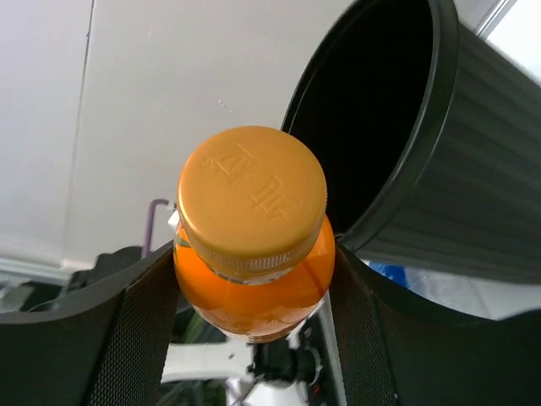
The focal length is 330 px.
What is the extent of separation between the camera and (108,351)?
0.255ft

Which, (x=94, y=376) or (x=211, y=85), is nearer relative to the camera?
(x=94, y=376)

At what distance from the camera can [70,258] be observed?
32.94 inches

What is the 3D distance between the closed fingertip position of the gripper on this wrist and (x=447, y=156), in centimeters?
12.3

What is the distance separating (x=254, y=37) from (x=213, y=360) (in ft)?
1.824

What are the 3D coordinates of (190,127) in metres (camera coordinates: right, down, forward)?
(-0.152, -0.153, 0.628)

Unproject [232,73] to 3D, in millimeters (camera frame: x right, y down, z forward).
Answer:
(-65, -233, 569)

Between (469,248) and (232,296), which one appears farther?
(469,248)

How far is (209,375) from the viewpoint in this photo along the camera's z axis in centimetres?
58.0

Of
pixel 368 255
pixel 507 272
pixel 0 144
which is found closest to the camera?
pixel 368 255

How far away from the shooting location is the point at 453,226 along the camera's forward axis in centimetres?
22.7

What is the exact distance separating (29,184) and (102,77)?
30.3cm

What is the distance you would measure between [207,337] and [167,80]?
496 mm

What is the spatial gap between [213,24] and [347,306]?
530 mm

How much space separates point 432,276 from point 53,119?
678 millimetres

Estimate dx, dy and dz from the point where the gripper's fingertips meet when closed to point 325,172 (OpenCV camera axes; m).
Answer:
(0.073, -0.060, 0.253)

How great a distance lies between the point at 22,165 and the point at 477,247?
30.00 inches

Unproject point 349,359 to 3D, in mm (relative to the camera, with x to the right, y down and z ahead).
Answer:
(25, 48, 104)

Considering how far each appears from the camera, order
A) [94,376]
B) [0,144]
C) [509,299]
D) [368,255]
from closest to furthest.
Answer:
[94,376], [368,255], [509,299], [0,144]

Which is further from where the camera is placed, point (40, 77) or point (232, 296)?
point (40, 77)

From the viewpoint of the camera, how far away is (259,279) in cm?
9.4

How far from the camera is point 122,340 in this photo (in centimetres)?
8.5

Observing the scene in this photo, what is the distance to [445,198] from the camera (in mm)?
206

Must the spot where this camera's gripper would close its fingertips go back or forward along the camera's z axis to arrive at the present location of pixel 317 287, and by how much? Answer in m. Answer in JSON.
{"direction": "back", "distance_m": 0.038}

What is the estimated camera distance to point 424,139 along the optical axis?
17.9cm

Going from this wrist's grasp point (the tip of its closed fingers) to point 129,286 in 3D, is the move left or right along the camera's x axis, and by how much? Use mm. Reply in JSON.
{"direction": "left", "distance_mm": 32}

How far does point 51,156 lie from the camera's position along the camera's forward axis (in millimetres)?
636
